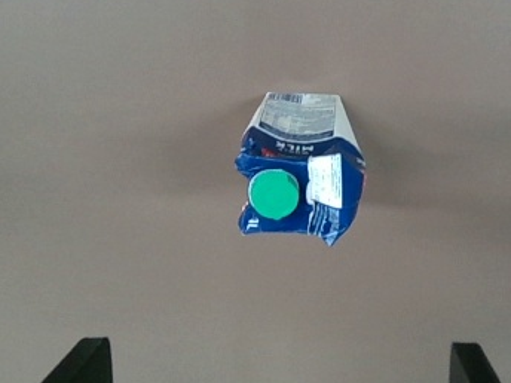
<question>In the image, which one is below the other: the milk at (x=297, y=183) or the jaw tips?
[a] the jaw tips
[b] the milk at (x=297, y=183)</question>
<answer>[a]</answer>
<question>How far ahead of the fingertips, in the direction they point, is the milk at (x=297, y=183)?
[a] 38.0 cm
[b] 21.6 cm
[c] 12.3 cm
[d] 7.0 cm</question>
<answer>[b]</answer>
